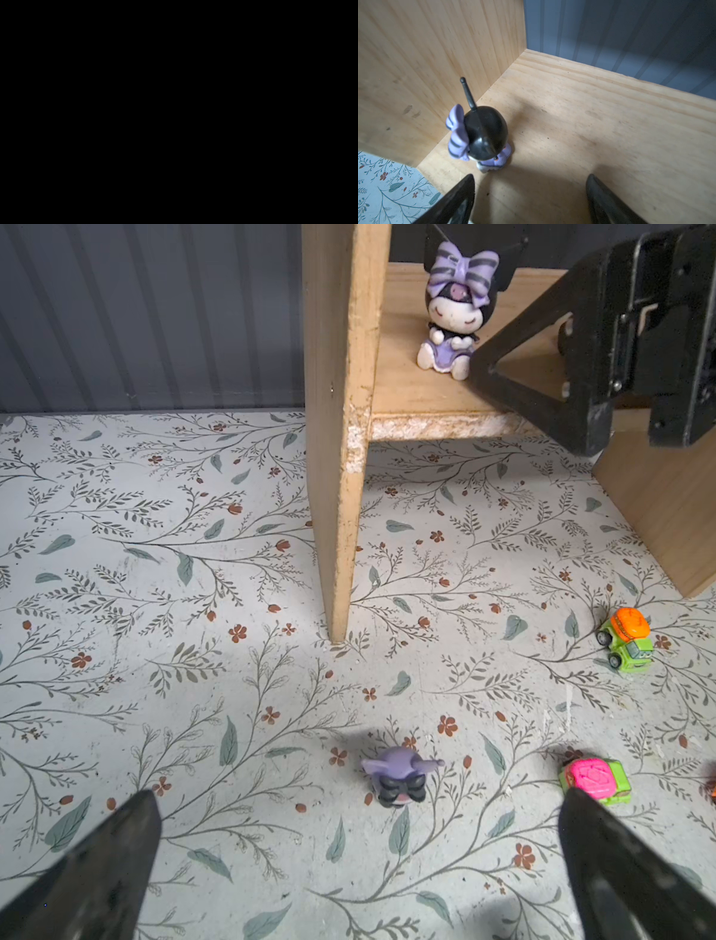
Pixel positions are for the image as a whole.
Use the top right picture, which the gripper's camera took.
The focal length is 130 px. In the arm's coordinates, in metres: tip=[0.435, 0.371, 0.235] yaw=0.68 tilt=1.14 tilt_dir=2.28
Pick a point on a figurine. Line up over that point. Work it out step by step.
Figurine: at (484, 135)
Where the gripper would land: (529, 182)
Gap right in the picture ≈ -0.025 m
Gap up in the picture ≈ 0.017 m
Picture right, in the arm's axes = (cos(yaw), sin(yaw)) = (cos(0.68), sin(0.68)) = (0.778, 0.629)
Picture up, in the arm's axes = (-sin(yaw), cos(yaw)) = (-0.629, 0.778)
Move = gap right * picture right + gap up * picture up = -0.025 * (0.778, 0.629) + 0.017 * (-0.629, 0.778) = (-0.030, -0.002) m
Goal = tip + move = (0.435, 0.371) + (-0.030, -0.002) = (0.405, 0.369) m
Length of the move = sqrt((-0.030)^2 + (-0.002)^2) = 0.030 m
Lined up before the move (within 0.02 m)? 0.030 >= 0.02, so no
